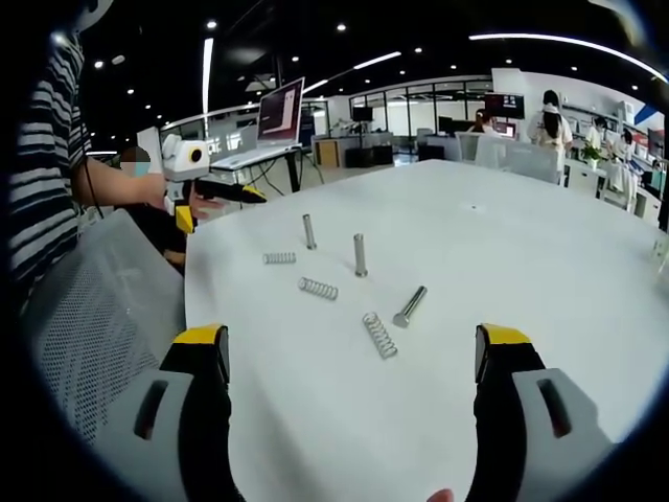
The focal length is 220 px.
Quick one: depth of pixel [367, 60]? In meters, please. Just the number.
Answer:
3.78
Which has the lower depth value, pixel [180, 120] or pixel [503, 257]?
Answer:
pixel [503, 257]
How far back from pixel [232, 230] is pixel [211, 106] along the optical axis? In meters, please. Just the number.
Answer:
3.51
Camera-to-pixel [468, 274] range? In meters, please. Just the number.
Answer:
0.28
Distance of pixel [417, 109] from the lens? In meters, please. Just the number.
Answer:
4.76
